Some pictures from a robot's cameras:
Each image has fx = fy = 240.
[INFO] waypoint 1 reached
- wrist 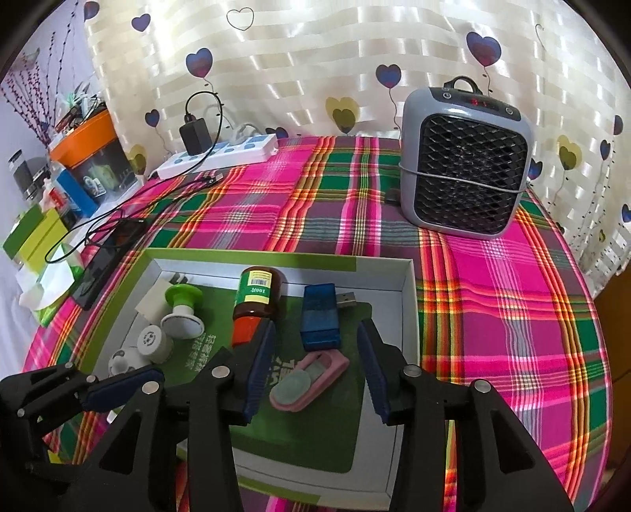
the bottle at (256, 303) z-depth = 0.146 metres
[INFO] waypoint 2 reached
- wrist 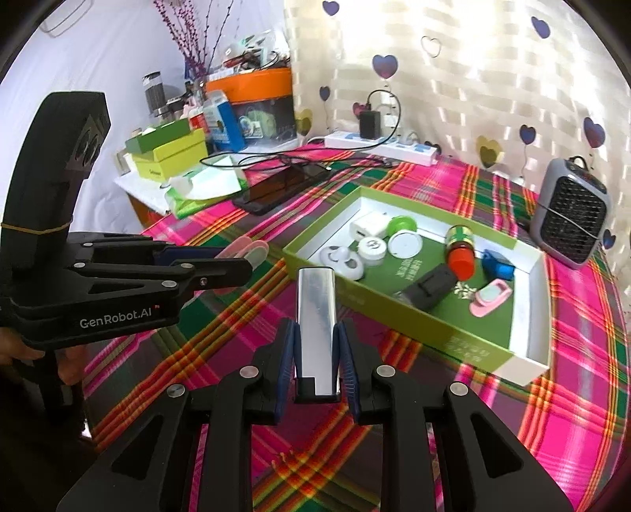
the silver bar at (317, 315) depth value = 0.122 metres
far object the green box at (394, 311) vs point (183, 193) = Point (183, 193)
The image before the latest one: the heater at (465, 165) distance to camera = 0.150 metres
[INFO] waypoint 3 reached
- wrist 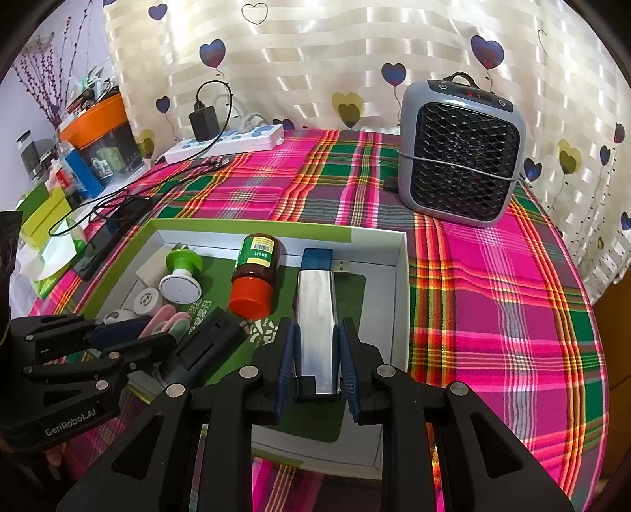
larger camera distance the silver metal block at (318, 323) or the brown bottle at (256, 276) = The brown bottle
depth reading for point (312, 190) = 0.261 metres
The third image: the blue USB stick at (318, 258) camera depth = 0.171 metres
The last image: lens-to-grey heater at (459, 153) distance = 0.157 metres
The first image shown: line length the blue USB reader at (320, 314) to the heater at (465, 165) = 0.155 metres
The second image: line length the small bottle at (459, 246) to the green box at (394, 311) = 0.101 metres
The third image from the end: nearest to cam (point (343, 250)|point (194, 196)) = Point (343, 250)
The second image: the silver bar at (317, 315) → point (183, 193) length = 0.315 metres
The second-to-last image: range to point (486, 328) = 0.165 metres
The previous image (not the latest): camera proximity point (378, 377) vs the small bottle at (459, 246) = Point (378, 377)
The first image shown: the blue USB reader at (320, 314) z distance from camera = 0.137 metres
